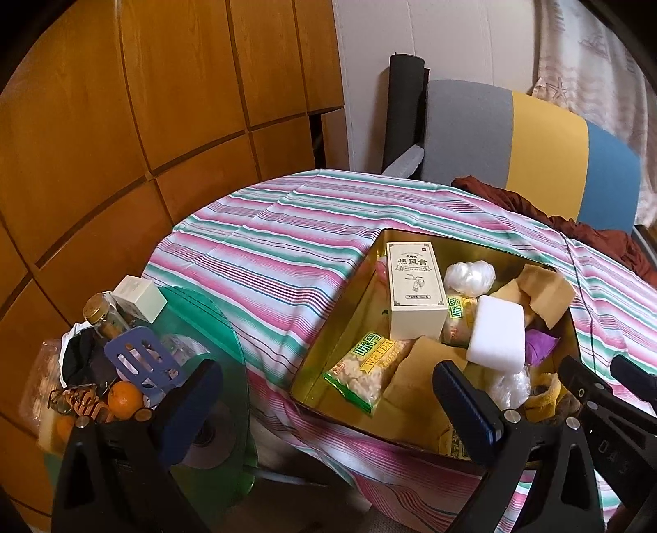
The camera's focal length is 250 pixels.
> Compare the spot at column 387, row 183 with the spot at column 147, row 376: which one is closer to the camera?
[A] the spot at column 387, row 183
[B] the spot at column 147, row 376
[B] the spot at column 147, row 376
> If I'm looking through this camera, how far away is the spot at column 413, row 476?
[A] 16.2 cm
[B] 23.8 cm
[A] 16.2 cm
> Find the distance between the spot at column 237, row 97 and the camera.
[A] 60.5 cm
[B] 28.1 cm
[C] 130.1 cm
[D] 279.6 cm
[A] 60.5 cm
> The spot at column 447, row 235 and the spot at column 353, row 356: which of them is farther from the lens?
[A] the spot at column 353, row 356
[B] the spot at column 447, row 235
[B] the spot at column 447, row 235
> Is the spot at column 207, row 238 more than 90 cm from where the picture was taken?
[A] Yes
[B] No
[B] No
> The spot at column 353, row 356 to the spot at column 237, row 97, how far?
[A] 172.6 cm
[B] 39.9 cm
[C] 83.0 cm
[C] 83.0 cm
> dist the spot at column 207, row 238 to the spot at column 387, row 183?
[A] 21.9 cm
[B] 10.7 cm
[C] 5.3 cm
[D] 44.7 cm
[D] 44.7 cm
